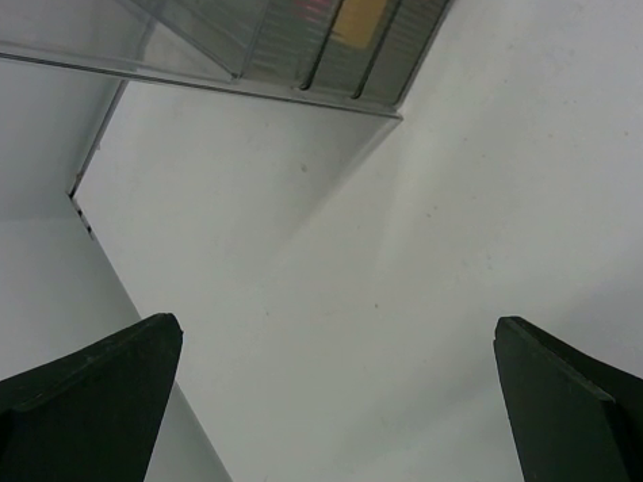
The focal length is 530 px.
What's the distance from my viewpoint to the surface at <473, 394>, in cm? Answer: about 37.3 centimeters
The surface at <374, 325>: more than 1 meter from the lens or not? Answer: no
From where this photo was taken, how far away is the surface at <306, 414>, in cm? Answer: about 48.1 centimeters
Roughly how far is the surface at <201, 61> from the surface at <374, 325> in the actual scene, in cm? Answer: about 25.1 centimeters
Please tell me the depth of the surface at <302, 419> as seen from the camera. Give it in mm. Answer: about 485 millimeters
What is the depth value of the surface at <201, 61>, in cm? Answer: about 24.6 centimeters
